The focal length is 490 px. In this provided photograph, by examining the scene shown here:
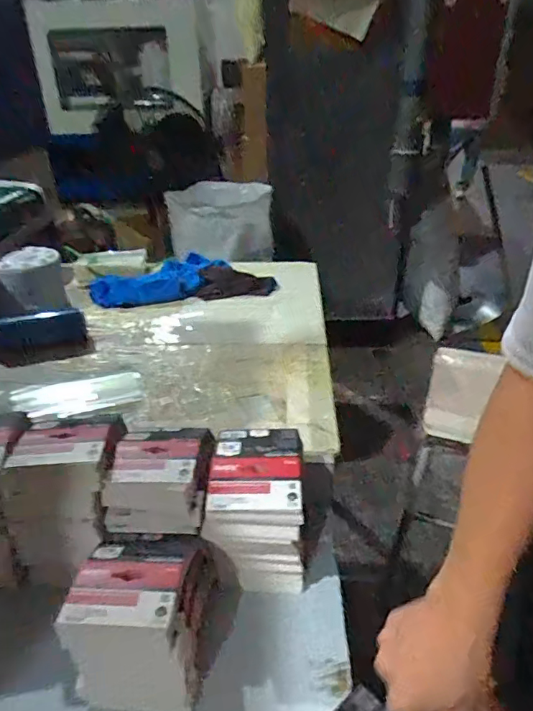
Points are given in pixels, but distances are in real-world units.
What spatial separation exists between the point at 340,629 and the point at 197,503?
0.207 m

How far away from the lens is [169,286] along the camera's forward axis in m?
1.101

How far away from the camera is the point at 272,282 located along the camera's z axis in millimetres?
1183

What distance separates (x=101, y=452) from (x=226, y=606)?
8.64 inches

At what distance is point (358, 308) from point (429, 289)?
384 millimetres

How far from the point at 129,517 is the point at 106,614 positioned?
0.115 metres

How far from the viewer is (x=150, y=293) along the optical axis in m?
1.080

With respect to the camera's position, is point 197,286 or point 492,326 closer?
point 197,286

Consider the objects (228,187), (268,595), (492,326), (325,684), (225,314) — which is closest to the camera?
(325,684)

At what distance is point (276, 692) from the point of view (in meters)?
0.480

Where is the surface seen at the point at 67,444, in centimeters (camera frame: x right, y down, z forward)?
(-22.4, 10.0, 54.9)

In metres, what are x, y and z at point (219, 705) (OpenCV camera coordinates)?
(-0.045, 0.336, 0.468)

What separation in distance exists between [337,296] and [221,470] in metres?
1.580

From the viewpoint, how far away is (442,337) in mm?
2342

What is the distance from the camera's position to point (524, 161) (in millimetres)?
2281

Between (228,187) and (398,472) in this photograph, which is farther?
(228,187)

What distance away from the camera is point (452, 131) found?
1.815m

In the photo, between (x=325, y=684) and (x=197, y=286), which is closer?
(x=325, y=684)

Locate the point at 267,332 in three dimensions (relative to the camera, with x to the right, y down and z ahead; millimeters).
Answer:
(2, -47, 983)

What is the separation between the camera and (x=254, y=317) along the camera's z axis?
1.040 meters

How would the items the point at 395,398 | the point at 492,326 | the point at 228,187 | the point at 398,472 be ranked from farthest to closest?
the point at 492,326, the point at 395,398, the point at 228,187, the point at 398,472

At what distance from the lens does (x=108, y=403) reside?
30.21 inches

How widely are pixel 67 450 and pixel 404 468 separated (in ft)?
3.992
